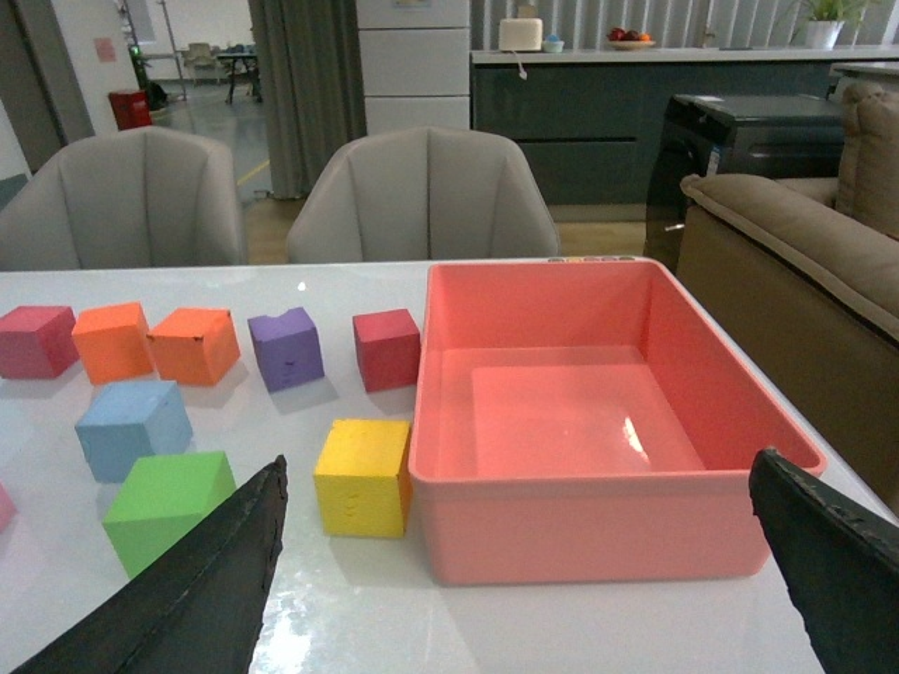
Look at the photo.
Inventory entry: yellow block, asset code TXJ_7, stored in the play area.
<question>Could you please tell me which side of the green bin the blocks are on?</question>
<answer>The bin is pink rather than green, and the blocks are to its left.</answer>
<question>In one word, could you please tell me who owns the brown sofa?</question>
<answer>Unknown</answer>
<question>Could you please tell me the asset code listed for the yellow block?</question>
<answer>TXJ_7</answer>
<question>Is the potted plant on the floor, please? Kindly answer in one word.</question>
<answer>No</answer>
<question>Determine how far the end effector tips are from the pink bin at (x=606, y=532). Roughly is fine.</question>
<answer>0.28 m.</answer>
